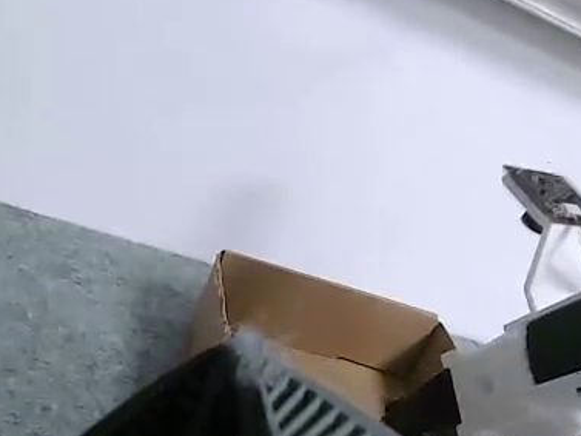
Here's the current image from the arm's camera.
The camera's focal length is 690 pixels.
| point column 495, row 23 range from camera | 46.0 centimeters |
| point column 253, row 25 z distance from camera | 43.3 centimeters |
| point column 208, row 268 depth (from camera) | 48.6 centimeters |
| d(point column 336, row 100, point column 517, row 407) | 23.4 centimeters |
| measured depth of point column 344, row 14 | 44.0 centimeters |
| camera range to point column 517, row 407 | 31.1 centimeters |
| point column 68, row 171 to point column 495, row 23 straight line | 29.2 centimeters |
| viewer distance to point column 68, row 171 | 44.8 centimeters |
